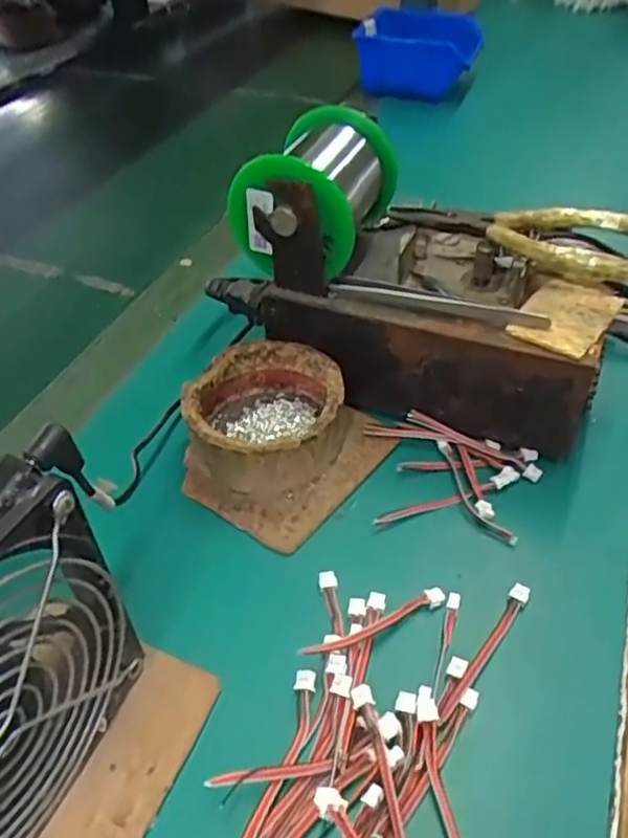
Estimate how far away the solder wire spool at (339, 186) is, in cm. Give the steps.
Endpoints: (367, 115), (258, 267)
Physical size ≈ 10.2 cm
Size in pixels = √((367 - 258)² + (267 - 115)²) = 187 px
Focal length ≈ 670 px
Distance = focal length · physical size / size in pixels = 670 · 10.2 / 187 = 36.5 cm
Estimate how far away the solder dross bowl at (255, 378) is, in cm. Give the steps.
Endpoints: (181, 396), (345, 395)
Physical size ≈ 8.9 cm
Size in pixels = √((345 - 181)² + (396 - 395)²) = 164 px
Distance = focal length · physical size / size in pixels = 670 · 8.9 / 164 = 36.4 cm
